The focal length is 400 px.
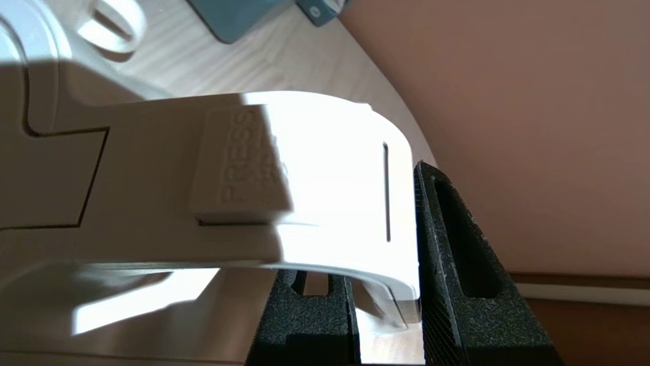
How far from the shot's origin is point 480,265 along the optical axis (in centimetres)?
8.4

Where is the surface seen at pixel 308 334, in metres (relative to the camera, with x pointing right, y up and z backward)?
(-0.003, -0.029, -0.075)

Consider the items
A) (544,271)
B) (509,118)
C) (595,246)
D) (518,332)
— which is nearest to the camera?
(518,332)

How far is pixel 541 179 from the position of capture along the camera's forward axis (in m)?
0.55

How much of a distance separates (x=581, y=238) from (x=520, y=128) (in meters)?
0.25

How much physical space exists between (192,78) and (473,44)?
30.2 cm

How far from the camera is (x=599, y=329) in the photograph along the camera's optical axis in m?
0.69

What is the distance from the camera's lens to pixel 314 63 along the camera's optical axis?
0.45 meters

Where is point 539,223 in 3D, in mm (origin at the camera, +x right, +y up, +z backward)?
(349, -65, -626)

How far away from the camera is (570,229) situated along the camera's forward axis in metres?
0.60

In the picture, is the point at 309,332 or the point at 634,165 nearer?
the point at 309,332

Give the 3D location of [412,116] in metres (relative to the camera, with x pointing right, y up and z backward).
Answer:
(0.125, 0.093, -0.562)

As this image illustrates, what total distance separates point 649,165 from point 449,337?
1.749 feet

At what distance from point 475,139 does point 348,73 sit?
0.21 metres

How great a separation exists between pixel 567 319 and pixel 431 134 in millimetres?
482

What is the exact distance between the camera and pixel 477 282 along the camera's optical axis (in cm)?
8.3

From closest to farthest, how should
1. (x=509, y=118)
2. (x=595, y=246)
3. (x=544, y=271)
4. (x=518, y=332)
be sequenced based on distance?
(x=518, y=332)
(x=509, y=118)
(x=595, y=246)
(x=544, y=271)

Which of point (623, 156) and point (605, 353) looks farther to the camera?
point (605, 353)

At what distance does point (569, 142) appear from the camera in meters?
0.48

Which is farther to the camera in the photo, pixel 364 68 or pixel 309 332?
pixel 364 68

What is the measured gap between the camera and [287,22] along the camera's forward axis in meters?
0.44

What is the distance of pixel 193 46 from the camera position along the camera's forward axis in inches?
14.66

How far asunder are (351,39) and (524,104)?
0.23 metres
